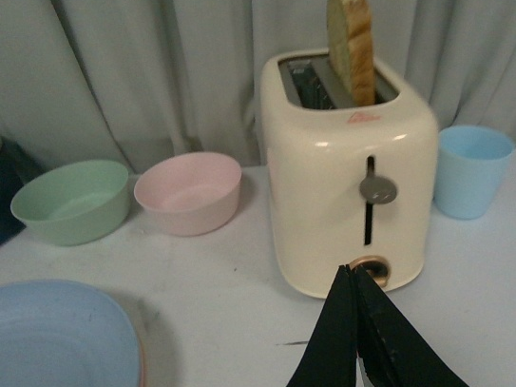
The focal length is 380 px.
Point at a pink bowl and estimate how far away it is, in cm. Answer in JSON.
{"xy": [188, 193], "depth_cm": 47.2}
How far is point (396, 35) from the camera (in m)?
0.40
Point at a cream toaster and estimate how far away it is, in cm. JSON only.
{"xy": [352, 169], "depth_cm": 24.9}
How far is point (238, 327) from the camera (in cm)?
31.4
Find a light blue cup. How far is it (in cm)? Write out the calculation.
Pixel: (463, 181)
Edge pixels: (469, 219), (478, 127)
Size in pixels = √((478 − 469)² + (219 − 127)²) = 92 px
Actual size ≈ 10.2 cm
Distance = focal length × actual size / size in pixels = 380 × 10.2 / 92 = 42.1 cm
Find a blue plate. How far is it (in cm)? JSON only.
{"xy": [70, 357], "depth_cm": 29.2}
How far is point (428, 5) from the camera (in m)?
0.41
